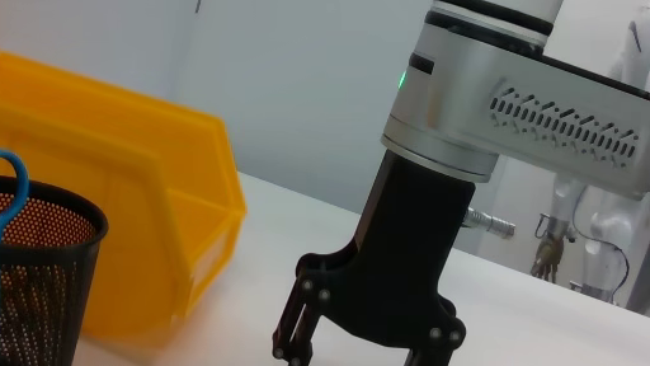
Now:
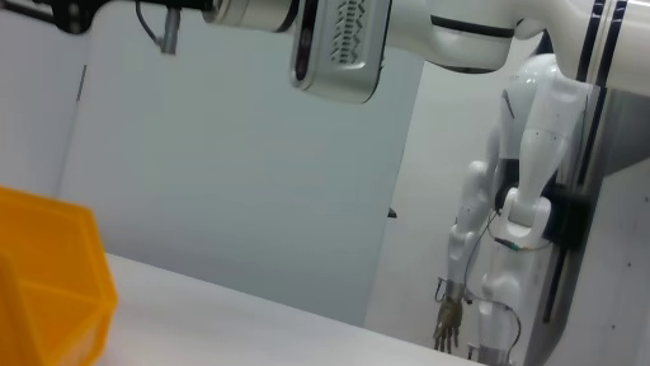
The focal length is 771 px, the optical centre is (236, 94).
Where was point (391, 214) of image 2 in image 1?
hidden
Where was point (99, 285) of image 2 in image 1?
[229, 194]
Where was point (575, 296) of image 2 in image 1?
out of view
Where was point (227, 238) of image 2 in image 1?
[341, 158]
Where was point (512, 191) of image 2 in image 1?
hidden
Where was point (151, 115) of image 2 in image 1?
[269, 30]
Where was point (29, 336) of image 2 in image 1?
[173, 237]
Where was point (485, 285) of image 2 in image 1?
[594, 224]
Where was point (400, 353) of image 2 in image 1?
[522, 286]
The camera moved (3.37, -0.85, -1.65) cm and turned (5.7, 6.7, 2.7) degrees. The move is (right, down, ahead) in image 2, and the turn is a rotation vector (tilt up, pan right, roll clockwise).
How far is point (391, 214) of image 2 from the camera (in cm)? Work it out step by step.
Match in image 1: hidden, so can't triangulate
Depth ≈ 259.5 cm
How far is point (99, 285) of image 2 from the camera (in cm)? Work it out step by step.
Match in image 1: (229, 194)
Lens distortion: small
With the camera's turn undone = (229, 194) rotated by (-5.7, -6.7, -2.7) degrees = (144, 277)
Shift in x = 144 − 99 = 45 px
Pixels from centre = 144 − 236 = -92 px
Depth = (focal length × move right − pixels from centre × move ahead) ÷ shift = (771 × 3.37 − (-92) × (-1.65)) ÷ 45 = (2598.27 − 151.8) ÷ 45 = 2446.47 ÷ 45 = 54.4 cm
